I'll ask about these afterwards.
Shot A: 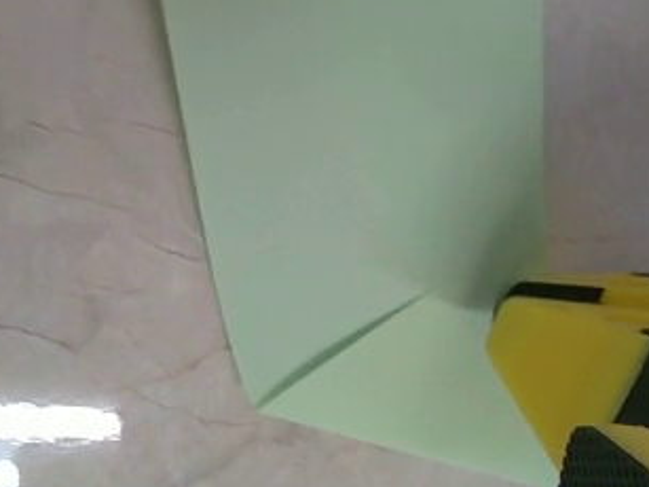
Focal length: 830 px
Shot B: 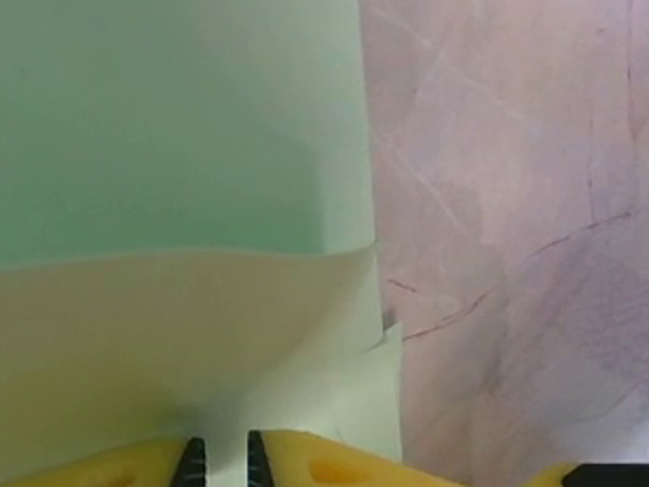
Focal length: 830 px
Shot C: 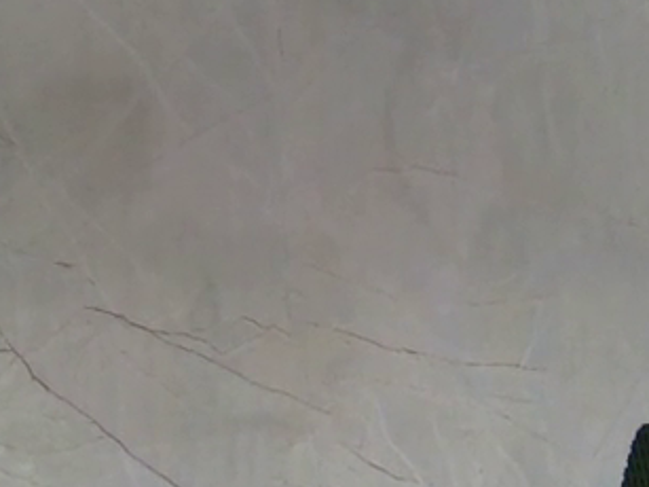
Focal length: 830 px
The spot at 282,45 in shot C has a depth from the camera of 0.150 m.
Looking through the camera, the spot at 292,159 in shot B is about 0.082 m away.
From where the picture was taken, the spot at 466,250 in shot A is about 0.211 m away.
